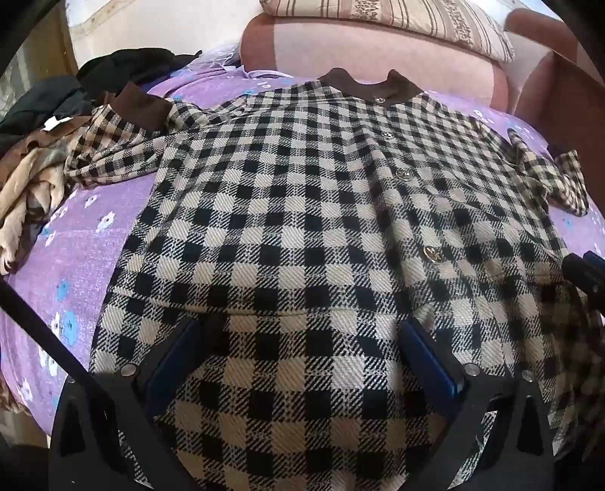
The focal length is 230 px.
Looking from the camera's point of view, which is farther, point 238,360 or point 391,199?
point 391,199

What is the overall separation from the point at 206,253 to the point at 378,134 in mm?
211

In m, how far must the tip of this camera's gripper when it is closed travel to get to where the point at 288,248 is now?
0.039

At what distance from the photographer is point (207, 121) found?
24.4 cm

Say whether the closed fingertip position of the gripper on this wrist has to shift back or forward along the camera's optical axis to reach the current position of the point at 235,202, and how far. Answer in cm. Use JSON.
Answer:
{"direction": "forward", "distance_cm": 2.8}

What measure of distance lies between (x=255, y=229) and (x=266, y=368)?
0.281ft

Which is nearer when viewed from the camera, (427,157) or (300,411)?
(300,411)

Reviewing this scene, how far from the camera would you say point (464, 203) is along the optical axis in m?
0.141

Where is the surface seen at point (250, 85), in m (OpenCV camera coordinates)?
(-0.119, -0.391, 0.431)

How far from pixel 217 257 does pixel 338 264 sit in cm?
7.0

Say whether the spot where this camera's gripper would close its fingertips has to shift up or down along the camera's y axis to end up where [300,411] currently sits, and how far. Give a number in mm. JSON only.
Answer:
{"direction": "down", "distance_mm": 32}

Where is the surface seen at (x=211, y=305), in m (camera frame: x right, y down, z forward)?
(-0.048, 0.029, 0.116)

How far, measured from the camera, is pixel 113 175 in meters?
0.208

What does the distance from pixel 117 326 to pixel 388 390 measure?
0.146 meters

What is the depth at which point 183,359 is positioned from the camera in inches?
3.23

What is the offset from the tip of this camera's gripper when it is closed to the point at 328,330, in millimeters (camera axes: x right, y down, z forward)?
(13, 1, -29)

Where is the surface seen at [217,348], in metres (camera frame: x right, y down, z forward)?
(-0.041, 0.048, 0.103)

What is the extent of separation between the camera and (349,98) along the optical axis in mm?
280

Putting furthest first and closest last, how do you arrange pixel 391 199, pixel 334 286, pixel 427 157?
pixel 427 157 > pixel 391 199 > pixel 334 286

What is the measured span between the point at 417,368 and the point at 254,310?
8.3 centimetres

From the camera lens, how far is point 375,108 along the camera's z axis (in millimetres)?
267

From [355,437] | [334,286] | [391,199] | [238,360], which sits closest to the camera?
[355,437]

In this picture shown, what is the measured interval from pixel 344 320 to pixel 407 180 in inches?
4.84

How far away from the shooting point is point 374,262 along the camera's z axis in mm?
128

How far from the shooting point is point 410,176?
16.6cm

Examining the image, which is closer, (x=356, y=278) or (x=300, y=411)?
(x=300, y=411)

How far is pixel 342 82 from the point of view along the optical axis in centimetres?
30.5
